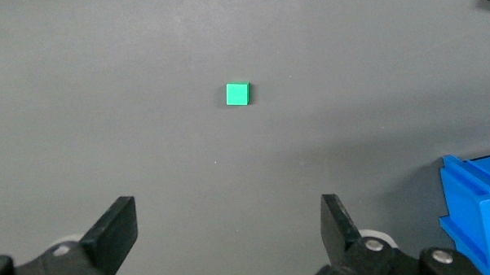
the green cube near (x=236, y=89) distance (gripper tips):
391 mm.
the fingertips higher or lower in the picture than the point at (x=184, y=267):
Higher.
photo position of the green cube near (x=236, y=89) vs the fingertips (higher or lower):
Higher.
